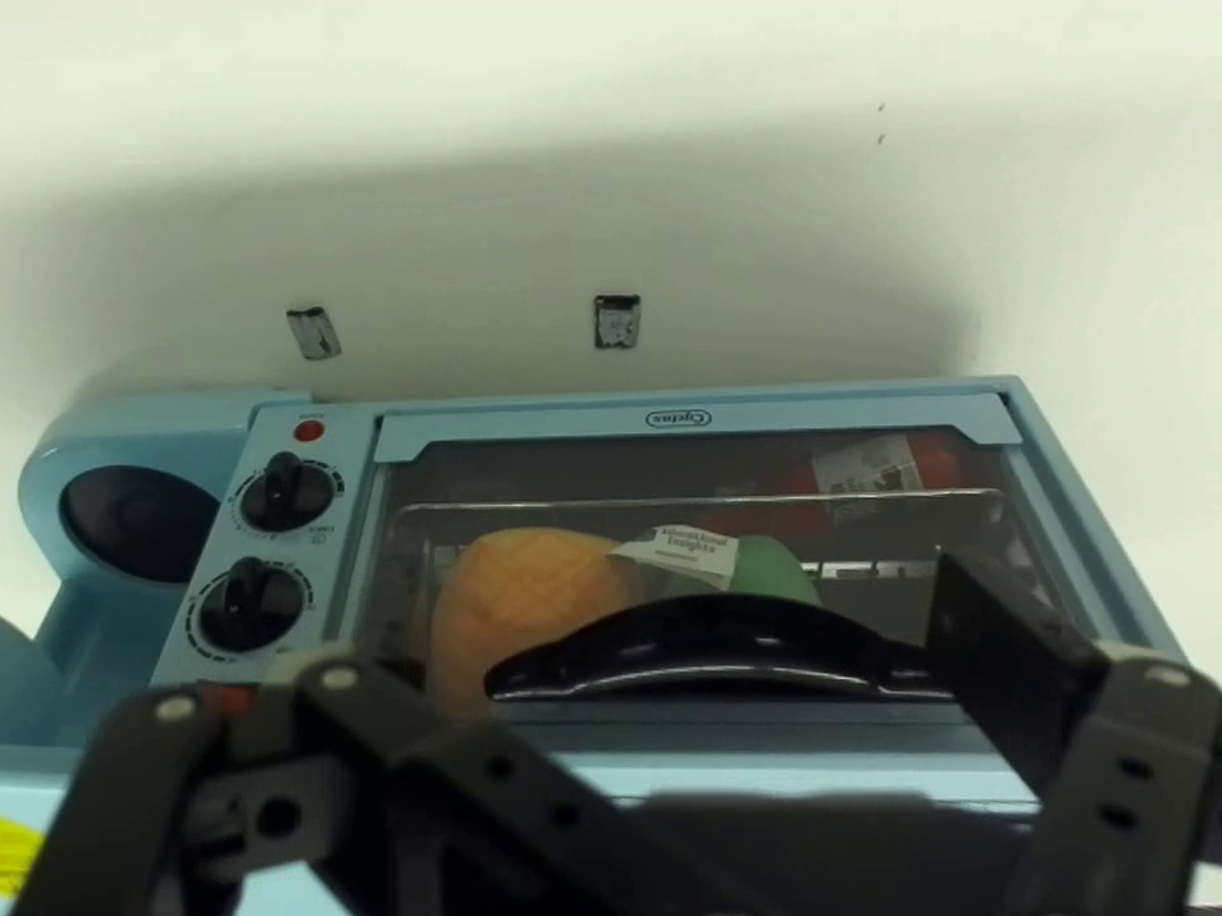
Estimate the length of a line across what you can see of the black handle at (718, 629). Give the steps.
True size ~ 2.5 cm
Edge pixels: (718, 593), (718, 684)
Apparent size = 684 - 593 = 91 px
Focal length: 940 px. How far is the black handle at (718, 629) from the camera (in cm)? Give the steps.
Depth = focal length * true size / apparent size = 940 * 2.5 / 91 = 25.8 cm
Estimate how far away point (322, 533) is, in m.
0.353
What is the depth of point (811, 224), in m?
0.370
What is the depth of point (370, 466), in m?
0.383
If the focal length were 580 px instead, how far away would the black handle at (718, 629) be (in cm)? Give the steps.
Depth = focal length * true size / apparent size = 580 * 2.5 / 91 = 15.9 cm
